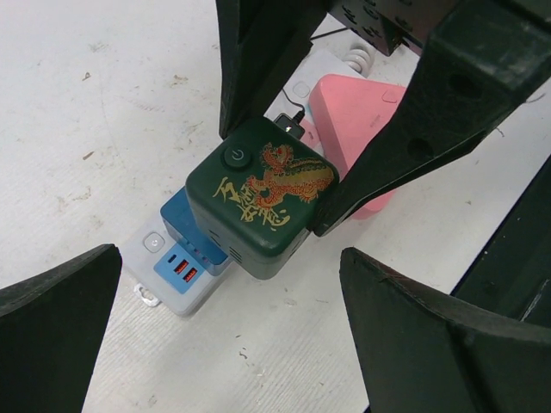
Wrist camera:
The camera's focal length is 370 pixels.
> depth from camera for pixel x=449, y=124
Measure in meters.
0.099 meters
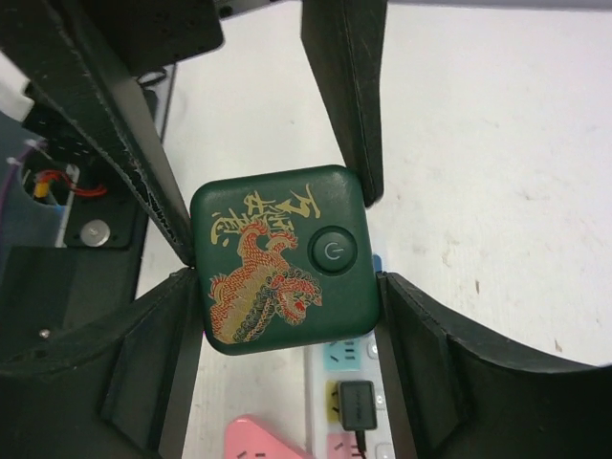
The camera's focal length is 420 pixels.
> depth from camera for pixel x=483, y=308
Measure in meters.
0.419 meters
